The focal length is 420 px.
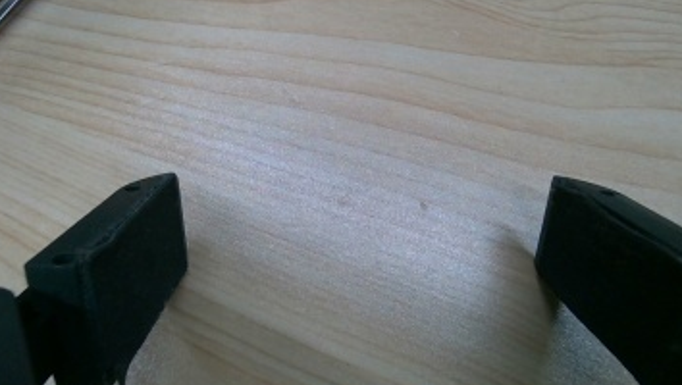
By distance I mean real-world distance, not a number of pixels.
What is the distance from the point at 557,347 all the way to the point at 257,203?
0.08m

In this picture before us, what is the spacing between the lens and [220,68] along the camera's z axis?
125 mm

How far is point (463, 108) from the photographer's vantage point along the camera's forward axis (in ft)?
0.40

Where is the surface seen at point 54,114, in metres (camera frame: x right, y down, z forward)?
(-0.082, -0.022, 0.115)

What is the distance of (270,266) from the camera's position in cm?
10.0

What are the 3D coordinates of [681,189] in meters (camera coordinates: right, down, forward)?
(0.090, -0.001, 0.113)

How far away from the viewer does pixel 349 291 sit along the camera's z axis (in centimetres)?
9.8

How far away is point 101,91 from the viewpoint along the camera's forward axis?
11.9cm

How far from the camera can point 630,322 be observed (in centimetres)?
6.9

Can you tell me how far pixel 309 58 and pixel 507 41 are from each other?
0.06 m

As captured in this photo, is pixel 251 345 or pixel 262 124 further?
pixel 262 124

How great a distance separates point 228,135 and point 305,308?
5.2 centimetres

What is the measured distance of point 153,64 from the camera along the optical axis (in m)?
0.12

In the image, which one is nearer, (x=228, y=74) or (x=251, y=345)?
(x=251, y=345)

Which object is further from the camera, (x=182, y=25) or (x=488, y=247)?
(x=182, y=25)

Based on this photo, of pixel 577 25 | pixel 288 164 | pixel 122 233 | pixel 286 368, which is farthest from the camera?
pixel 577 25

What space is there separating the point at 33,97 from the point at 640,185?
0.17 metres

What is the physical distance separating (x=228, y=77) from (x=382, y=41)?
4.9 centimetres

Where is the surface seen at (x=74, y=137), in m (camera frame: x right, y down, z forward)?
(-0.074, -0.015, 0.112)

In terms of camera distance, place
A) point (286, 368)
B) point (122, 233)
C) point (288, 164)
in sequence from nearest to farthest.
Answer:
point (122, 233) < point (286, 368) < point (288, 164)

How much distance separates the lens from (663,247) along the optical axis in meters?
0.06

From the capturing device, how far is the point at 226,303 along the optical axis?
0.314 ft

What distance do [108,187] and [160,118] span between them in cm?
2.4
